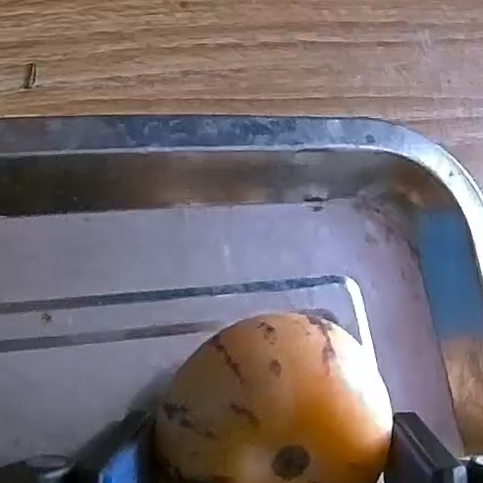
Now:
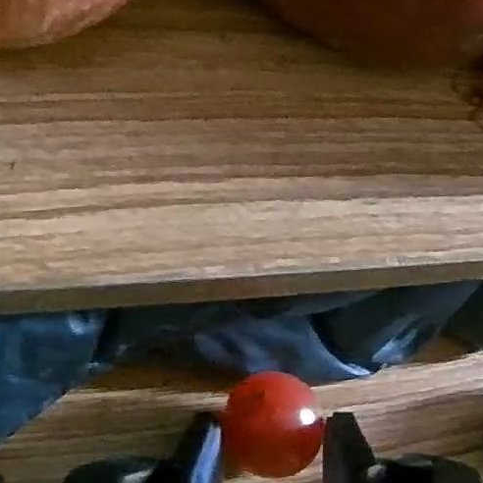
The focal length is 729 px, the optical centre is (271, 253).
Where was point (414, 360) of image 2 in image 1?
out of view
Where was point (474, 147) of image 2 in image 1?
out of view
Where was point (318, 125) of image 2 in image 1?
out of view
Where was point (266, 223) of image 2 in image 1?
out of view
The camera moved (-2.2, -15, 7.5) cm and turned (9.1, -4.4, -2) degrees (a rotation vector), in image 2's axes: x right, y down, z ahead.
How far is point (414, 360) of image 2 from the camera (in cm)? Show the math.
Match in image 1: out of view, so can't triangulate
Depth by eye ~ 19.6 cm
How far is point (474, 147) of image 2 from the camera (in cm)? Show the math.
Match in image 1: out of view, so can't triangulate
Depth by eye ~ 14.3 cm
